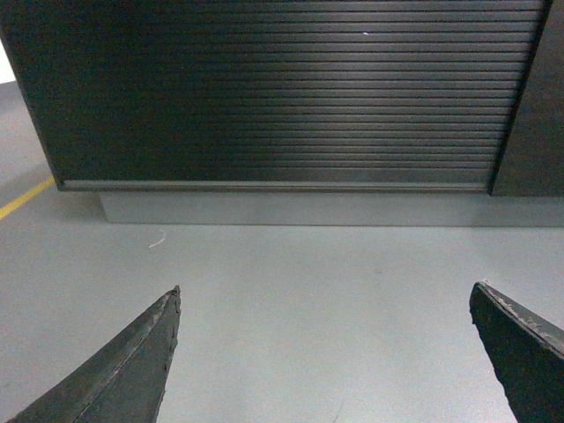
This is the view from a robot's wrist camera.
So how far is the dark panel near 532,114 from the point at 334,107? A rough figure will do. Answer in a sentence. The distance of the dark panel near 532,114 from the point at 334,107 is about 515 mm.
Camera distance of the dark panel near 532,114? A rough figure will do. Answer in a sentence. The z-distance from the camera to the dark panel near 532,114 is 922 mm.
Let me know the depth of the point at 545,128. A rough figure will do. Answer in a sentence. The point at 545,128 appears at a camera distance of 937 mm.
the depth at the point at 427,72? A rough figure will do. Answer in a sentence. The image puts the point at 427,72 at a depth of 908 mm.
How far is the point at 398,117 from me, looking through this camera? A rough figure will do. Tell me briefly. The point at 398,117 sits 969 mm from the camera.
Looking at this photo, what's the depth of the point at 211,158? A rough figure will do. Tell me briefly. The point at 211,158 is at a depth of 1065 mm.
